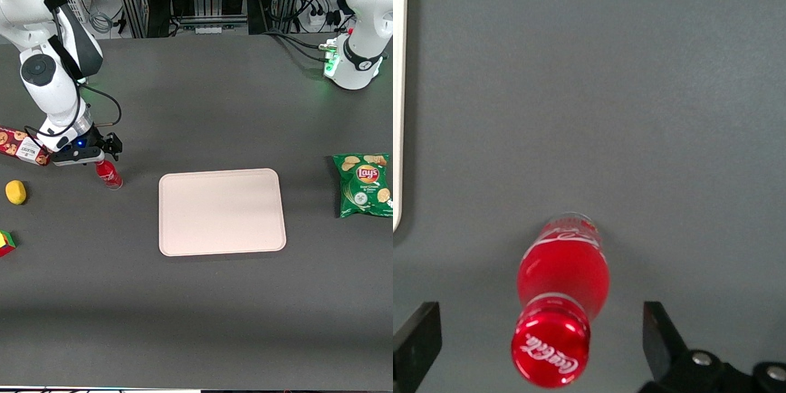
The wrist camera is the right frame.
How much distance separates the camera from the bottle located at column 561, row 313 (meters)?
Around 0.137 meters.

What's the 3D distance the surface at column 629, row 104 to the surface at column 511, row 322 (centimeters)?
Around 21.2 centimeters.

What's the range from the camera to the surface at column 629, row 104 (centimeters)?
Around 29.1 centimeters.

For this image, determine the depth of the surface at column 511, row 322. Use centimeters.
Around 30.1 centimeters.

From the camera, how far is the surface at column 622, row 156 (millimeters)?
Around 294 millimeters.

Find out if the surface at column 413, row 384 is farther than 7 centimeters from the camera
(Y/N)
Y.

